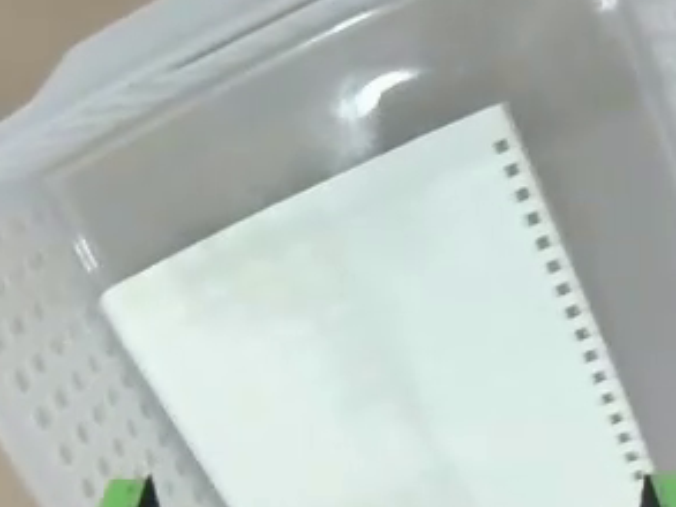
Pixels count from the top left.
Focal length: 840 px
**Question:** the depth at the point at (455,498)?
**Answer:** 0.280 m

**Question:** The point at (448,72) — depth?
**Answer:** 0.243 m

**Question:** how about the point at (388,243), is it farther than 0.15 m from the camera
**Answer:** yep

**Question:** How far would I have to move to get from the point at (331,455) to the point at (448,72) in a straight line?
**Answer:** 0.132 m

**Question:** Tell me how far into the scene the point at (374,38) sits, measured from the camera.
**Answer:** 0.242 m

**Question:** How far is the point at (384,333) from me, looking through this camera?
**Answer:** 0.265 m

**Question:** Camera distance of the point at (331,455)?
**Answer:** 0.278 m

